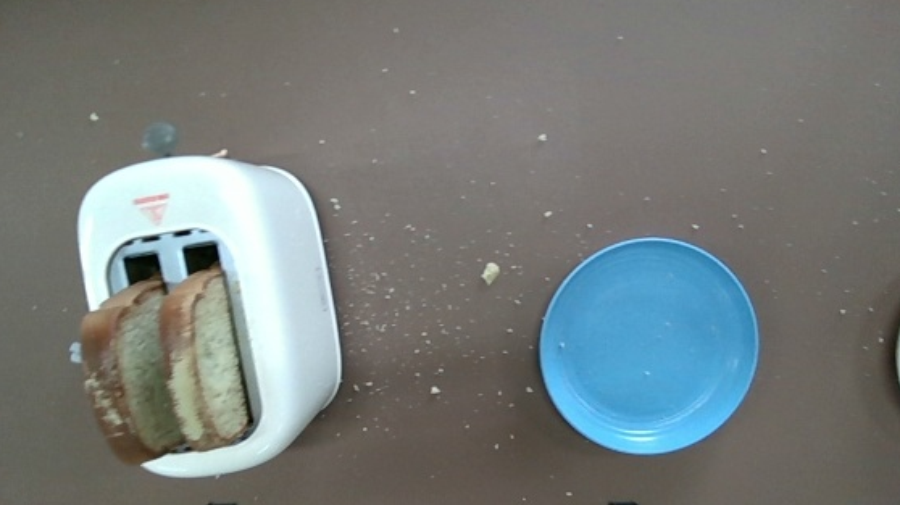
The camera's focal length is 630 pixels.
Q1. The blue plate @ (647, 346): how wide?
A1. Just about 7.7 in.

